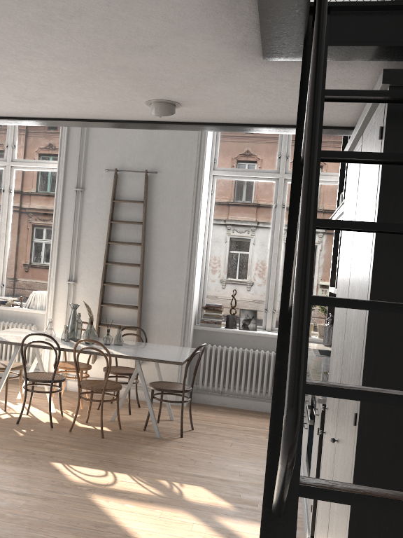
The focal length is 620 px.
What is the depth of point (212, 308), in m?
7.708
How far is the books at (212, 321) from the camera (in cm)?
771.0
